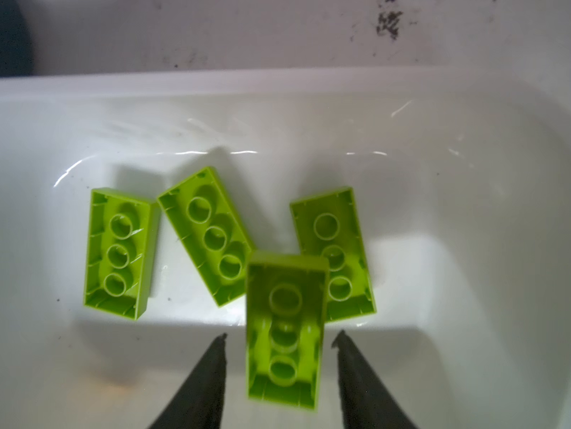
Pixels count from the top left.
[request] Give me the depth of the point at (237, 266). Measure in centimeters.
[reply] 13.0cm
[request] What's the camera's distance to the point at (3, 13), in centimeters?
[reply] 11.5cm
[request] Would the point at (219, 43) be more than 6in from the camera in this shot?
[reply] No
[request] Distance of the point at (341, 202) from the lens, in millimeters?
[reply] 120mm
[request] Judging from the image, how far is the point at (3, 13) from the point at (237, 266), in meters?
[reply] 0.165m
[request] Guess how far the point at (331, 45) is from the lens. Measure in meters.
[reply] 0.118m
